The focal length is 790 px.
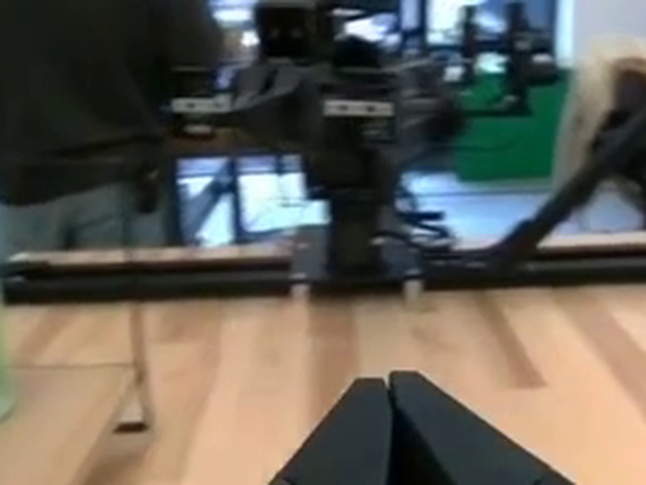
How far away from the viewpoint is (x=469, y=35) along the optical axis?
2.289 m

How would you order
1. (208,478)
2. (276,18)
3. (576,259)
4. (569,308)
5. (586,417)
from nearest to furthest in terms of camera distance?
(208,478), (586,417), (276,18), (569,308), (576,259)

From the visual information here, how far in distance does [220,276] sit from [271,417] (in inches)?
10.63

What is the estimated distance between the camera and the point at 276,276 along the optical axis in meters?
0.764

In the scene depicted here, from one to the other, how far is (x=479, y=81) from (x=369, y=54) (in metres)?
1.720

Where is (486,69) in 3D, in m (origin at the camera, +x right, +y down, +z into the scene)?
(0.451, -0.477, 2.212)

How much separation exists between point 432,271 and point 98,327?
31.7cm

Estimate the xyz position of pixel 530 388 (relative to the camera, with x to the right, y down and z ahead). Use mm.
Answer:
(146, 104, 558)

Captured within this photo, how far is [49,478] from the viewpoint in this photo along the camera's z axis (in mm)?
380

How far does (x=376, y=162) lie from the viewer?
74.3 cm

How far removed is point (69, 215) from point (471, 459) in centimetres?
123.8

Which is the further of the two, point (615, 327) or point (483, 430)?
point (615, 327)

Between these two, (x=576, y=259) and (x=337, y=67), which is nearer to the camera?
(x=337, y=67)

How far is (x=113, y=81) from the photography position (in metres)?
1.226

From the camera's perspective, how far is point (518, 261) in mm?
776

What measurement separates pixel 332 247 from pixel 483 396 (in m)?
0.267

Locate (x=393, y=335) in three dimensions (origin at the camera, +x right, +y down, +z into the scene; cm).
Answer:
(5.9, 7.8, 66.0)

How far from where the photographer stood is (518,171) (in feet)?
11.964

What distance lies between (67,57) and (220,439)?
0.885 meters

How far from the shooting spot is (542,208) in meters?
0.763

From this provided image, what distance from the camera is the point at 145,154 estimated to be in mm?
1260

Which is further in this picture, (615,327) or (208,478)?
(615,327)

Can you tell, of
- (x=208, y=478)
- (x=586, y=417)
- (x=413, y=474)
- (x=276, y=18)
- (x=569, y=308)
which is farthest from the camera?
(x=569, y=308)
